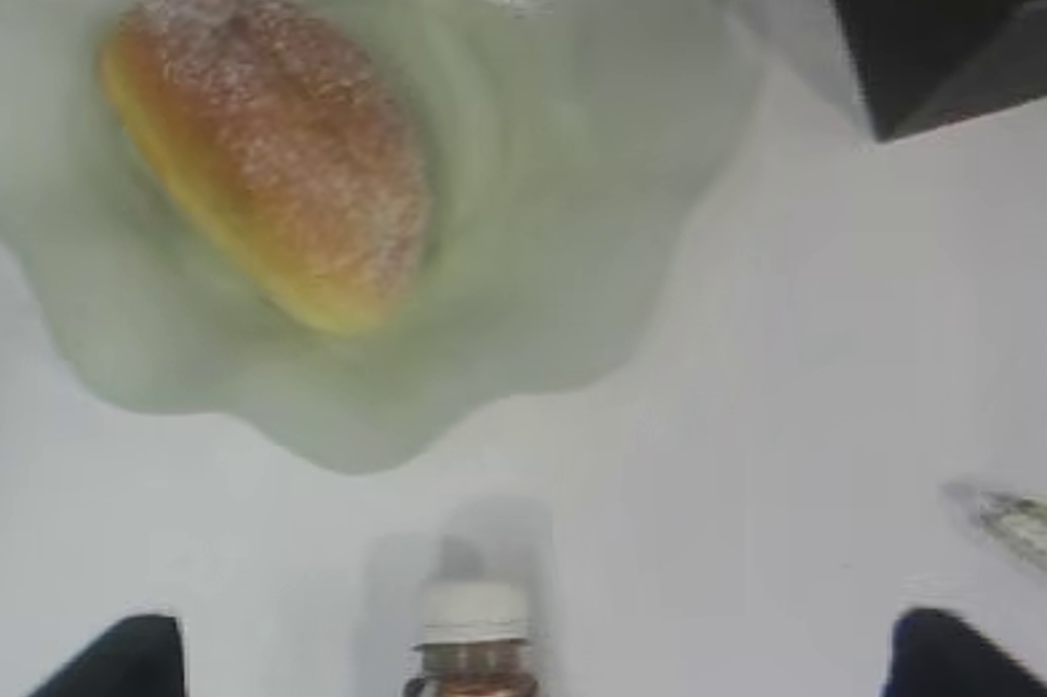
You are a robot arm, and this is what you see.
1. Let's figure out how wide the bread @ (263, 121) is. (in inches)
approximately 2.7 in
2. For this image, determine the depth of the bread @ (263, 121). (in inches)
approximately 13.8 in
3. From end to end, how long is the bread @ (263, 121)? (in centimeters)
approximately 10.6 cm
